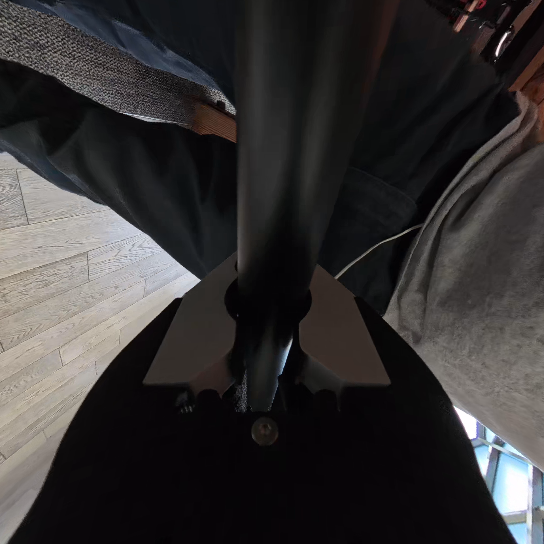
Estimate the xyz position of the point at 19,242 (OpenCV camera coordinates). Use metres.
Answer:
(-0.744, -0.086, 0.672)

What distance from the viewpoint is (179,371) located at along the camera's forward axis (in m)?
0.067

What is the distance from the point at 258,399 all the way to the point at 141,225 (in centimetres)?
25.8

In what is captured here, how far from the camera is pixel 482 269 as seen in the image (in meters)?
0.195

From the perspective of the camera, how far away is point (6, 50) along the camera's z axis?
1.534ft

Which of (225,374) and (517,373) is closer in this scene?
(225,374)

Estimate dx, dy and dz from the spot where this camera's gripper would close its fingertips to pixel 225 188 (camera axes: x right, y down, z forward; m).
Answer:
(-0.052, -0.080, 0.105)

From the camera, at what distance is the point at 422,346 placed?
23.6 cm

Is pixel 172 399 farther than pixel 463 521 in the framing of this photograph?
Yes

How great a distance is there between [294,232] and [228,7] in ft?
0.854

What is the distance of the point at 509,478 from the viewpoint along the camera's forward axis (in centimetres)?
390.1

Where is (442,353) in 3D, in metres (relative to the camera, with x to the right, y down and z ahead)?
(0.163, 0.078, 0.219)

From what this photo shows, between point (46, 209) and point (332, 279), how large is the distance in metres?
0.934

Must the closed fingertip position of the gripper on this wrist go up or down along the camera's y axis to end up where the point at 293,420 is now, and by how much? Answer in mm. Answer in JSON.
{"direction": "down", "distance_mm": 48}

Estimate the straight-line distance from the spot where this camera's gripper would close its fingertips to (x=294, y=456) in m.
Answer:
0.119

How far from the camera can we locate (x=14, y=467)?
125.0cm

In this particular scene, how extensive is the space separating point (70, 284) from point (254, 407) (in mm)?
1097

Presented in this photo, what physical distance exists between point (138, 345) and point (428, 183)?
0.288 m

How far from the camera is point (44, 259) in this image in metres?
0.764

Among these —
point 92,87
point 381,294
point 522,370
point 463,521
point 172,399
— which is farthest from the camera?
point 92,87

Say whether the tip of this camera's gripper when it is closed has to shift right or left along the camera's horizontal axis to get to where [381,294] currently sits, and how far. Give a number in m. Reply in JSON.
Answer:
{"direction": "right", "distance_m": 0.120}

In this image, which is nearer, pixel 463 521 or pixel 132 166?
pixel 463 521

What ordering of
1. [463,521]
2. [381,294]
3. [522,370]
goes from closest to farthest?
[463,521] < [522,370] < [381,294]

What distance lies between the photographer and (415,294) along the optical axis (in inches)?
9.23

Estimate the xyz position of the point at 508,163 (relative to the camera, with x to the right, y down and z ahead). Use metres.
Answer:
(0.224, -0.103, 0.216)

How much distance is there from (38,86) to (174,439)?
42.2 centimetres

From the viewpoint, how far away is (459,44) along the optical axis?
22.3 cm
